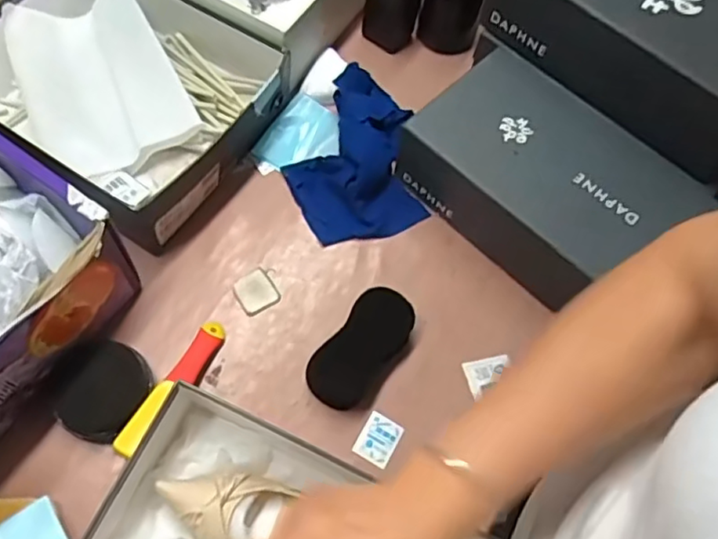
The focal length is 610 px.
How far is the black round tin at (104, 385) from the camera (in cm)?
59.1
